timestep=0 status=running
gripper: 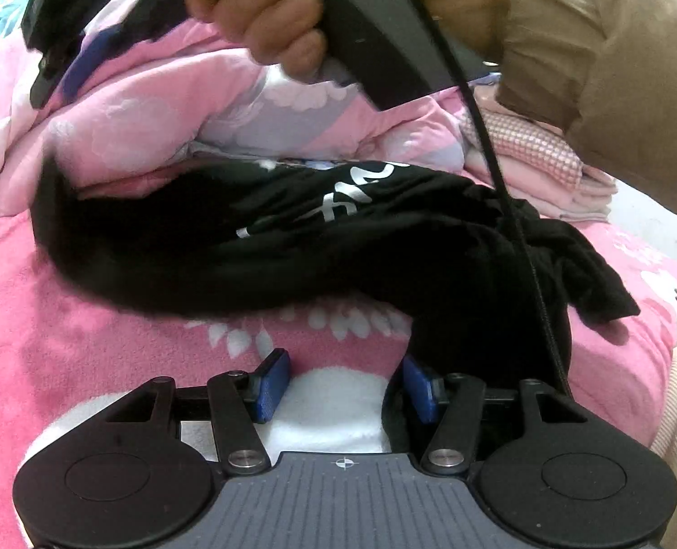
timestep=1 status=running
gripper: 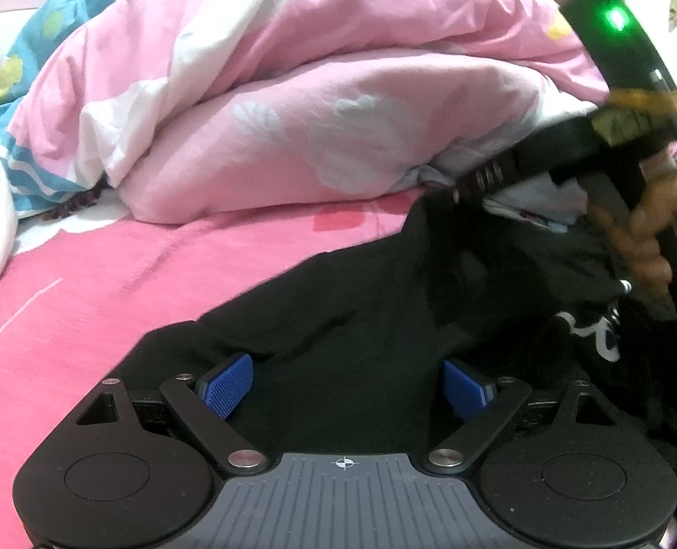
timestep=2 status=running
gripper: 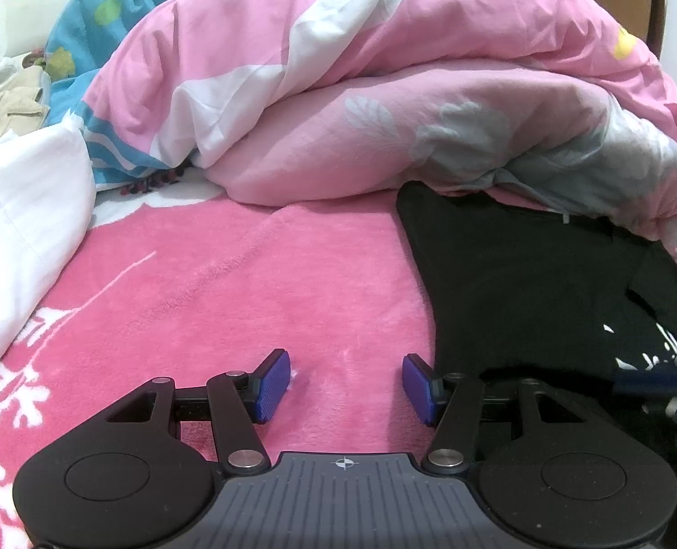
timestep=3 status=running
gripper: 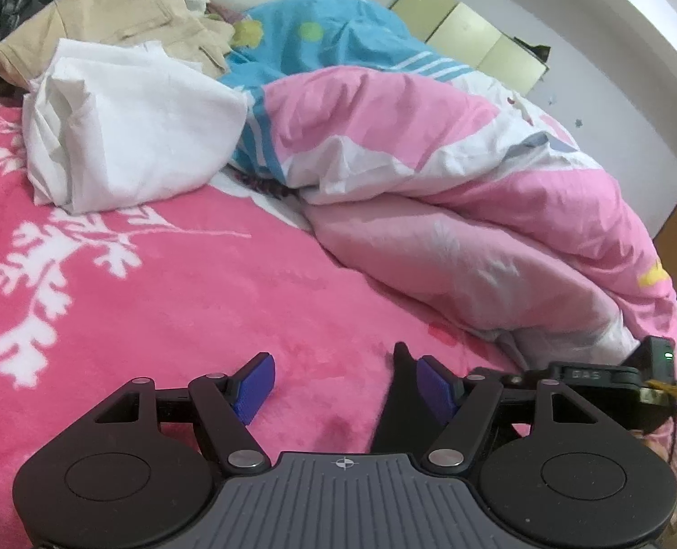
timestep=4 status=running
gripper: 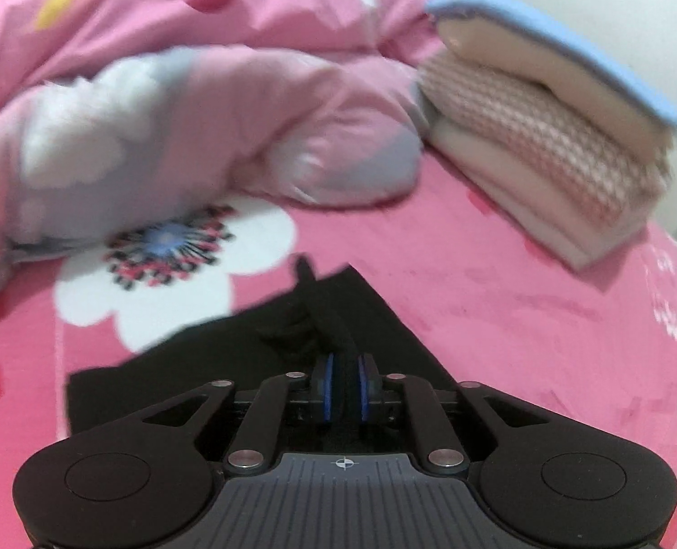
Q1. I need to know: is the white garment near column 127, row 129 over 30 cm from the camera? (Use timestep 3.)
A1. no

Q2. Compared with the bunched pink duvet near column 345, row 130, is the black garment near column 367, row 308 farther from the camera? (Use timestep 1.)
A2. no

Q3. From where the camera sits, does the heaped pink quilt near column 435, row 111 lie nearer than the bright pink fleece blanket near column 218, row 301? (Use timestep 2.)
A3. no

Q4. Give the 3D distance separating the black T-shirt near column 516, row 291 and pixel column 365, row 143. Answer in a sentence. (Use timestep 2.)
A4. The straight-line distance between the black T-shirt near column 516, row 291 and pixel column 365, row 143 is 15.1 cm.

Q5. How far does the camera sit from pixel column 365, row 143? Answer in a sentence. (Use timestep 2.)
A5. The range from the camera to pixel column 365, row 143 is 24.4 cm.

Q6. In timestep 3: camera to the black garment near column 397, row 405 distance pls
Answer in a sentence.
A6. The z-distance from the camera to the black garment near column 397, row 405 is 20.4 cm.

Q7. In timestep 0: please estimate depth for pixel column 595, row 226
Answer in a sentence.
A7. Along the camera's viewing axis, pixel column 595, row 226 is 48.1 cm out.

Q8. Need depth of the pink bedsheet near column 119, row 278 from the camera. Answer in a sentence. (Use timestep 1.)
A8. The pink bedsheet near column 119, row 278 sits 18.7 cm from the camera.

